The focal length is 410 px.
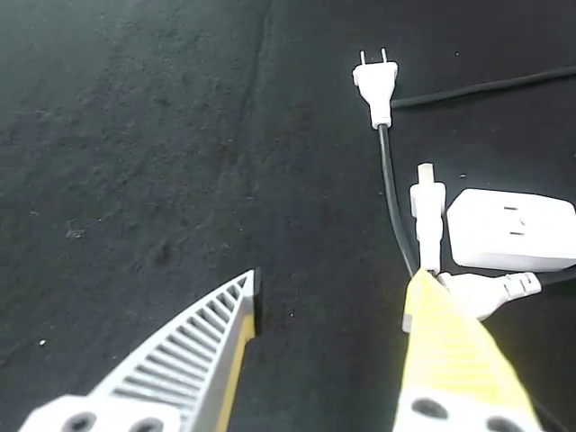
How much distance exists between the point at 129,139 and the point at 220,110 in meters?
0.053

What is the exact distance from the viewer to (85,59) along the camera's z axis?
262mm

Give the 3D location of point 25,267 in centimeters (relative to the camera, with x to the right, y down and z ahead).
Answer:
(-12.2, 2.4, 19.0)

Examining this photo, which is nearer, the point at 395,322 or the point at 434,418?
the point at 434,418

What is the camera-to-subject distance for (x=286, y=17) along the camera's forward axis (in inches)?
10.62

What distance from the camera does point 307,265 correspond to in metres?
0.181

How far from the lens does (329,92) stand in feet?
0.765

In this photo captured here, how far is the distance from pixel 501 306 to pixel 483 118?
103mm

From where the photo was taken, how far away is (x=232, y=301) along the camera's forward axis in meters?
0.112

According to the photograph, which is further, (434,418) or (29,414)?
(29,414)

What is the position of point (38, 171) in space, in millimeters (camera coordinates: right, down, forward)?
(-134, -24, 218)

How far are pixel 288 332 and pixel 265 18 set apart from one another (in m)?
0.207

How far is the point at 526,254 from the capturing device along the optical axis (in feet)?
0.520

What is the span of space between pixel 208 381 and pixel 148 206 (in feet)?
0.440

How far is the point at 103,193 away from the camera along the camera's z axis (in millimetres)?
208

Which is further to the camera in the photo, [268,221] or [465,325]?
[268,221]

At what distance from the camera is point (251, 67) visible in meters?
0.248
